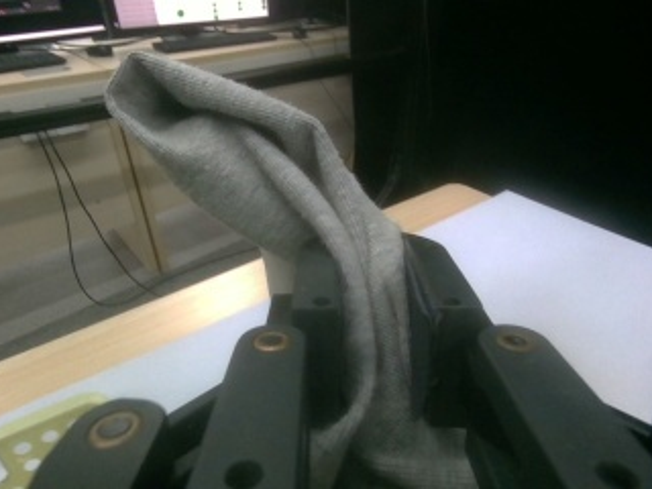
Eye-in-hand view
For this image, determine the depth of the spot at pixel 43,88. Answer in inches.
=> 43.7 in
I need to know: is the spot at pixel 504,294 nearer the camera than the spot at pixel 170,400 is?
=> No
Roughly how far is the spot at pixel 269,78 from the cloth at 302,204 in the actual scene? Answer in inches.
=> 50.6 in
